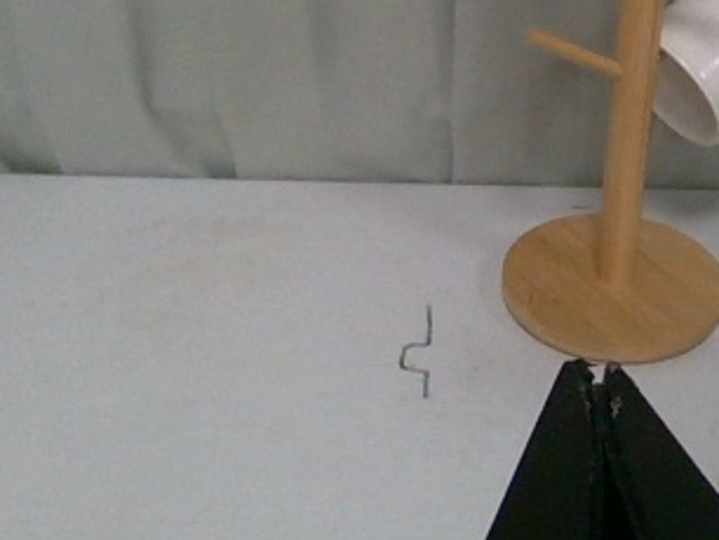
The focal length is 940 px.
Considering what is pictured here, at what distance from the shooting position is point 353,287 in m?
0.550

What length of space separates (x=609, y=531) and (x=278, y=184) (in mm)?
572

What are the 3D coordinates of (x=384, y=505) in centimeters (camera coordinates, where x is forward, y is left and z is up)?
(42.5, -1.2, -10.2)

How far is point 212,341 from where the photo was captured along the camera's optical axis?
521 mm

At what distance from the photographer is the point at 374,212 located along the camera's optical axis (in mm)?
610

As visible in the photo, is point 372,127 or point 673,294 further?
point 372,127

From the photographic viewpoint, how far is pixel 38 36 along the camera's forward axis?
0.576 m

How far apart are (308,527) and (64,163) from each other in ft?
1.131

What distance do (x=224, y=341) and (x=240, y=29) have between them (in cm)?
18.1

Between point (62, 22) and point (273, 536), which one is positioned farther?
point (62, 22)

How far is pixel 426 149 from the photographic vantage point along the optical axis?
0.609m

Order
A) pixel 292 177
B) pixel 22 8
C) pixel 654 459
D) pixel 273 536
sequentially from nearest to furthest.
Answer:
pixel 654 459 → pixel 273 536 → pixel 22 8 → pixel 292 177

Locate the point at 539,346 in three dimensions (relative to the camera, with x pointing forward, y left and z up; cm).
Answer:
(49.8, -9.6, -4.0)

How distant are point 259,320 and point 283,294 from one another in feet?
0.077

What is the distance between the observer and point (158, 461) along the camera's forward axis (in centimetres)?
45.6

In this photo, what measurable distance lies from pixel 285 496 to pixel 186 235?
0.719ft

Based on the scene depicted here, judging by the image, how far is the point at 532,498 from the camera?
7.8 cm

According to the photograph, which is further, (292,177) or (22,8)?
(292,177)

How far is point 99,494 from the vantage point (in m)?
0.444

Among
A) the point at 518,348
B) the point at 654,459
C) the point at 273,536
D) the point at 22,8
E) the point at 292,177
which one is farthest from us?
the point at 292,177

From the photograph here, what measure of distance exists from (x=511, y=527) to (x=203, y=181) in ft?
1.948

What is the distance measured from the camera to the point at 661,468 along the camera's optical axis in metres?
0.080

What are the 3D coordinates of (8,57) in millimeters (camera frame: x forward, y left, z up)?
(599, 215, 132)
